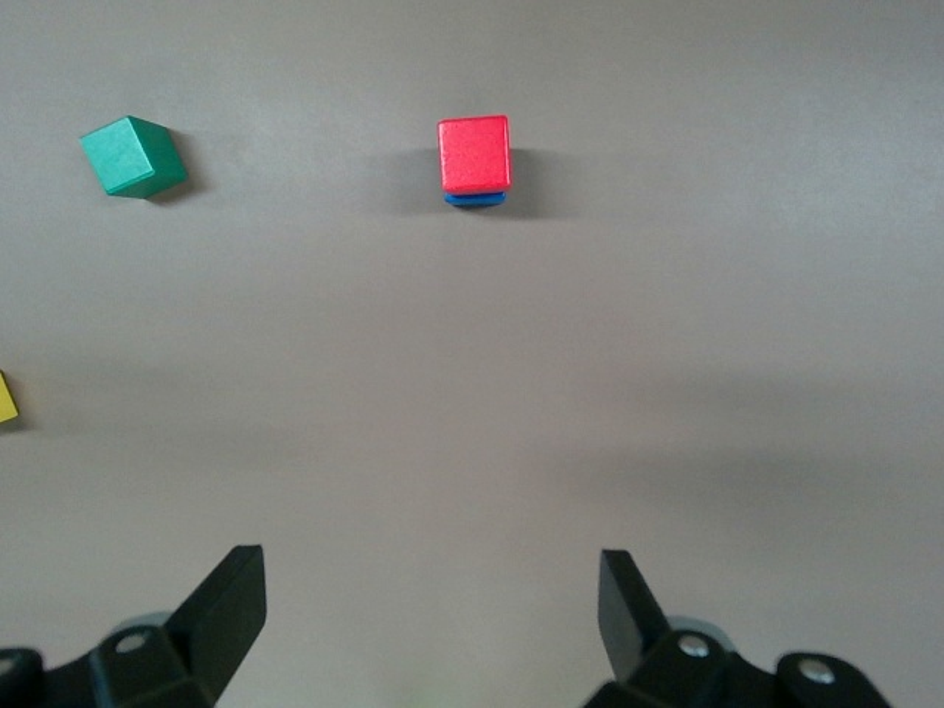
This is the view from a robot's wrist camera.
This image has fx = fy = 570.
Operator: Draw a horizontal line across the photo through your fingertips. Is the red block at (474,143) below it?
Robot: no
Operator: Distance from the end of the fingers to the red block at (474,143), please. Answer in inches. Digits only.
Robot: 12.6
